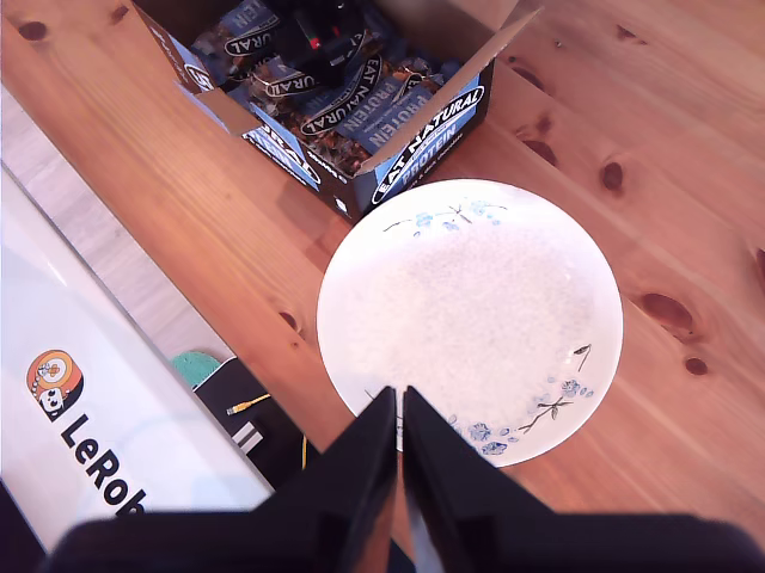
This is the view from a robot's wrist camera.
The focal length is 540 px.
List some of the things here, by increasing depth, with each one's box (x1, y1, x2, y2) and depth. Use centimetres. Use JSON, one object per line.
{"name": "white floral plate", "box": [317, 180, 623, 466], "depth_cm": 38.0}
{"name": "protein bar box", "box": [134, 0, 536, 222], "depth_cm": 42.9}
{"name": "blue protein bar", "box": [191, 0, 281, 85], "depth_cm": 43.7}

